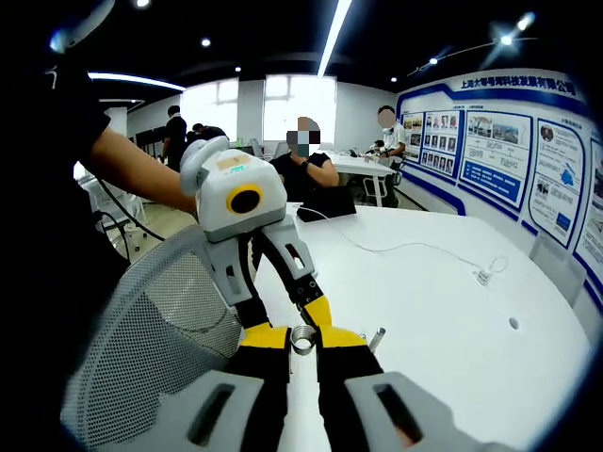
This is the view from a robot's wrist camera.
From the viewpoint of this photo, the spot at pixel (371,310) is 328 millimeters away.
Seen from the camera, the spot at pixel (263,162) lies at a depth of 136 millimeters.
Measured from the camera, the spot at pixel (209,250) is 161 millimeters away.
